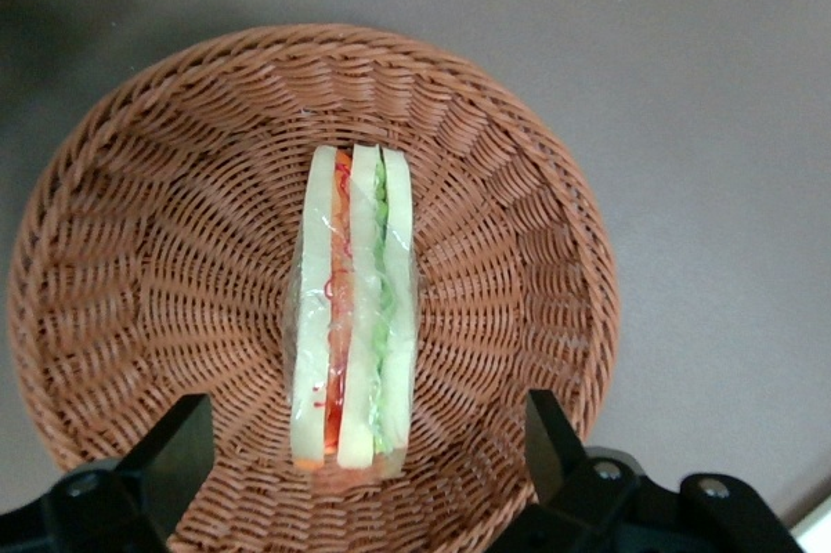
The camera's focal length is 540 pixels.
Up/down to aim the jaws at the basket at (x=154, y=237) (camera frame) ... up
the basket at (x=154, y=237) left-right relation to gripper ... left
gripper approach offset of the basket at (x=154, y=237) (centimeters) ... 12
